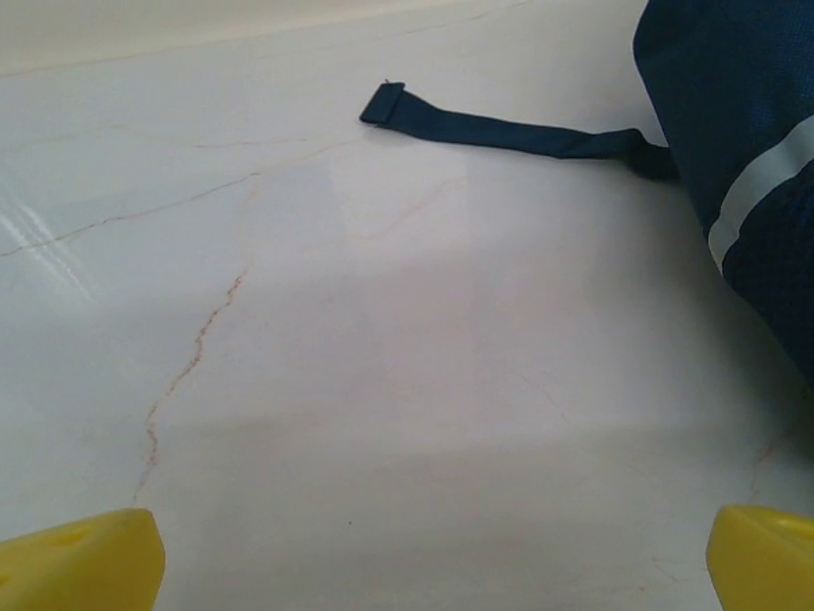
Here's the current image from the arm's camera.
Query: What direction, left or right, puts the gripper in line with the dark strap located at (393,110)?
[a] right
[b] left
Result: b
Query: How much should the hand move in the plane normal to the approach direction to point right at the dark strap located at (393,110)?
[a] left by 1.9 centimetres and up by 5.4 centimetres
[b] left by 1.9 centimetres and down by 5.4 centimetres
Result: a
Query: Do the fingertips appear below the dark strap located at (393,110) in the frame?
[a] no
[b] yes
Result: b
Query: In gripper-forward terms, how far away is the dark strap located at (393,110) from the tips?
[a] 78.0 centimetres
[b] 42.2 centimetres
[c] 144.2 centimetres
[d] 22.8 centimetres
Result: d
